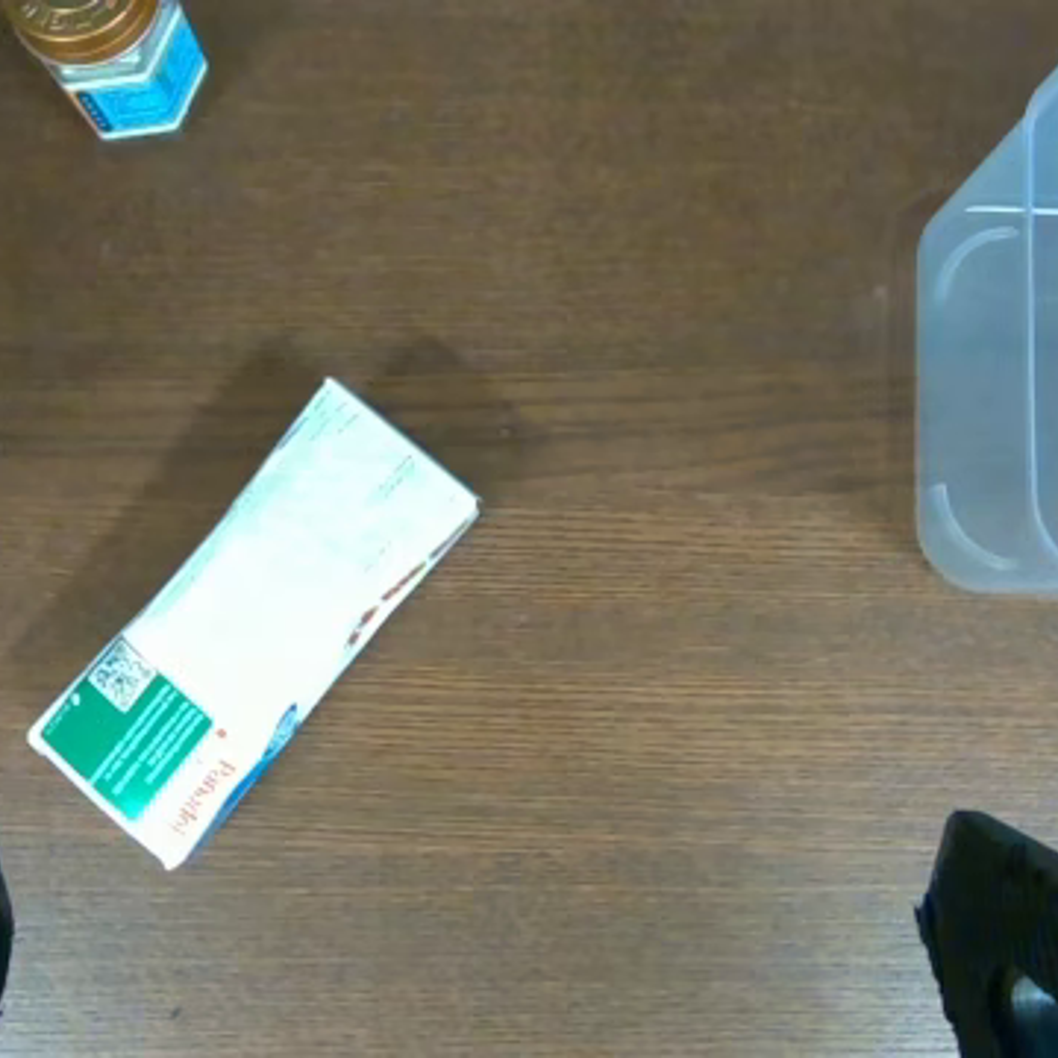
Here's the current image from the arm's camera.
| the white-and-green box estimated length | 11.6 cm |
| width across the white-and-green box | 4.6 cm |
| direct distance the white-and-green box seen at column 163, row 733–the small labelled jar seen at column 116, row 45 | 17.9 cm |
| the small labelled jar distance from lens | 24.9 cm |
